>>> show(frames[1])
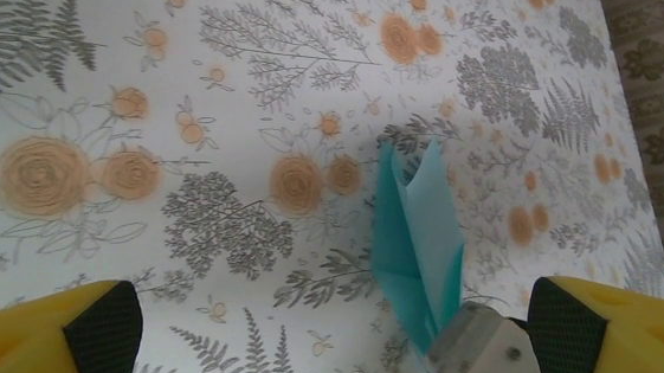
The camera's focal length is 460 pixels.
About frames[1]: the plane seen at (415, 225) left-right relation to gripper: right
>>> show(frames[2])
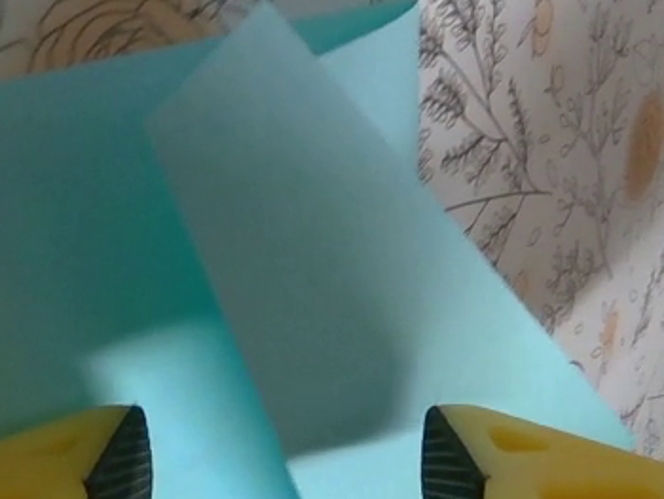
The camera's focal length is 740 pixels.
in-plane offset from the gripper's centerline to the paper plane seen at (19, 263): left: 3 centimetres; up: 3 centimetres
